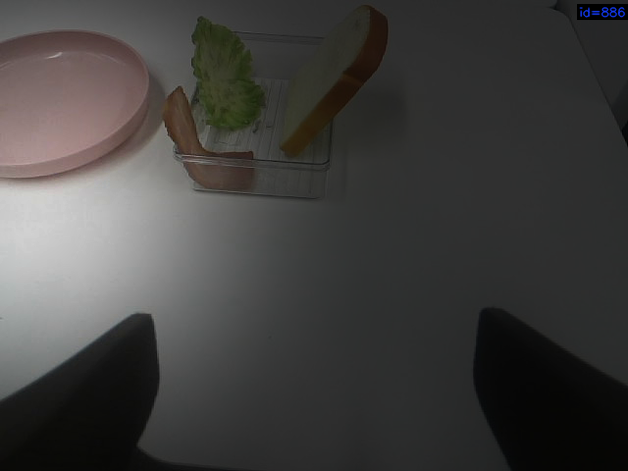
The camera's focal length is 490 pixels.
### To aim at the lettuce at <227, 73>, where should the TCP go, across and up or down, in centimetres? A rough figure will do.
Shift 8 cm to the left and 3 cm up.

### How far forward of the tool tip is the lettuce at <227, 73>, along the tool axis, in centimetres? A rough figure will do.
Roughly 42 cm ahead of the tips.

